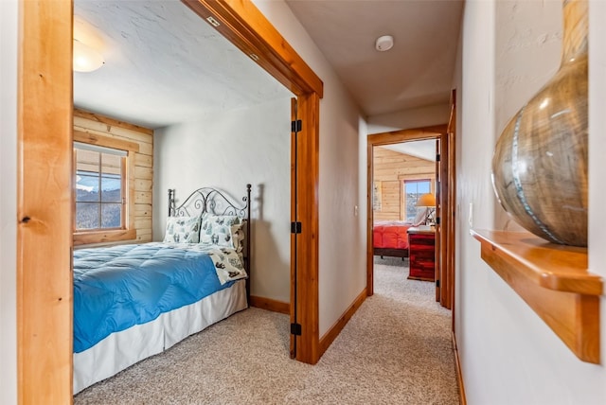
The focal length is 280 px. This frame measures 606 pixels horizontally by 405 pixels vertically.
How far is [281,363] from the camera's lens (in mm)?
2045

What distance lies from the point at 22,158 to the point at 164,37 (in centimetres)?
197

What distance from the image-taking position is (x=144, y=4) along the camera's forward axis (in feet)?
5.69

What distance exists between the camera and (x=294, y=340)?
210 centimetres

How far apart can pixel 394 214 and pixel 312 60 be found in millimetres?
7258

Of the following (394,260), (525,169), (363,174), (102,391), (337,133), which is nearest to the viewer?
(525,169)

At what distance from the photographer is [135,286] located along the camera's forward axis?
2.13m

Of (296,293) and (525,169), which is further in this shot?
(296,293)

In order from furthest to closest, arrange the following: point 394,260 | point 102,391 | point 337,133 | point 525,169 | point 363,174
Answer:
point 394,260 > point 363,174 > point 337,133 > point 102,391 > point 525,169

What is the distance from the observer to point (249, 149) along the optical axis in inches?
138

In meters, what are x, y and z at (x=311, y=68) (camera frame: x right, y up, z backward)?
(0.06, 1.00, -2.05)

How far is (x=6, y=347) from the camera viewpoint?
1.79ft

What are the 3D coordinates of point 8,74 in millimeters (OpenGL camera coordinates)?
(-592, 259, -554)

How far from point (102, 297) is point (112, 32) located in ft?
6.31

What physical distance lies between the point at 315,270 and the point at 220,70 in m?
2.04

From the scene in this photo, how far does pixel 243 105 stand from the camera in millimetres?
3475

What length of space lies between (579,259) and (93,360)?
99.0 inches

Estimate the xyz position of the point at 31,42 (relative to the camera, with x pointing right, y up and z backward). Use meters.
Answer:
(-0.58, 0.34, -0.58)

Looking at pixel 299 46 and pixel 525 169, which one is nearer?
pixel 525 169

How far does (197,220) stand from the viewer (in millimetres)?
3637

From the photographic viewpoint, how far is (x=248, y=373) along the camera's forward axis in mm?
1935

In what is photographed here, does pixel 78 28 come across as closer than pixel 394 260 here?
Yes

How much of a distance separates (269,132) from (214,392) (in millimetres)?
2636
